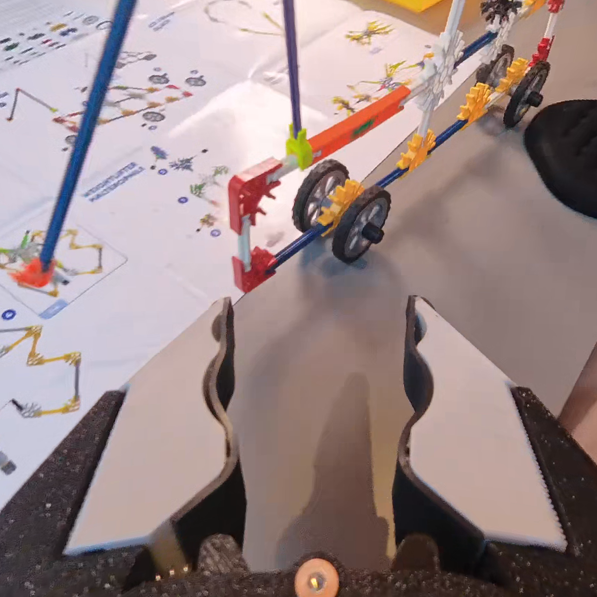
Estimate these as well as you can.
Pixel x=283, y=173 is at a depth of 0.162 metres.
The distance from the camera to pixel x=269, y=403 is 0.185 metres.
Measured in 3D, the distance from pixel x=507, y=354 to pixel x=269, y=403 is 0.131 metres.
